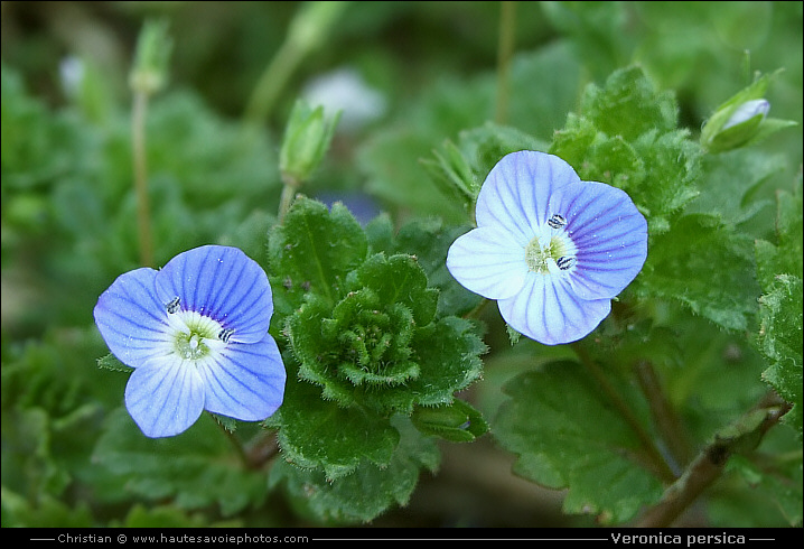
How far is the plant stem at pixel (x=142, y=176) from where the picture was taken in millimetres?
93 mm

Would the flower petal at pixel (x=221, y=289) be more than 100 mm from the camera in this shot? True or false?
False

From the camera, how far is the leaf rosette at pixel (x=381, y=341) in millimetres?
69 mm

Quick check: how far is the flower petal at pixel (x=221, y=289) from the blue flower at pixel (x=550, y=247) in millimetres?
18 mm

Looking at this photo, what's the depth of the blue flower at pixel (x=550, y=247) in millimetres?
69 mm

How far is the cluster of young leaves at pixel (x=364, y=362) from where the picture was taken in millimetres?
68 mm

